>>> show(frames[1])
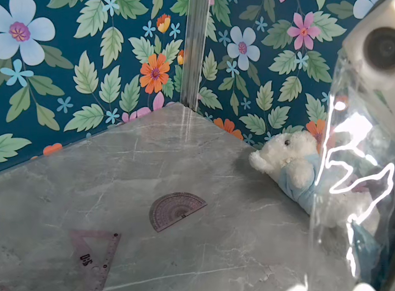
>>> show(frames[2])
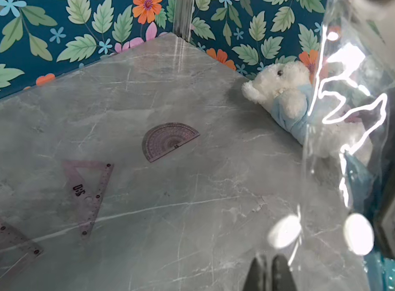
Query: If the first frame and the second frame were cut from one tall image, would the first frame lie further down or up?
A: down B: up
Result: B
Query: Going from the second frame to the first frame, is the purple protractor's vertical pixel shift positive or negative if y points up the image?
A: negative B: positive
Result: A
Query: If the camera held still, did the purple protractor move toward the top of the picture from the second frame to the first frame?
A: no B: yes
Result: A
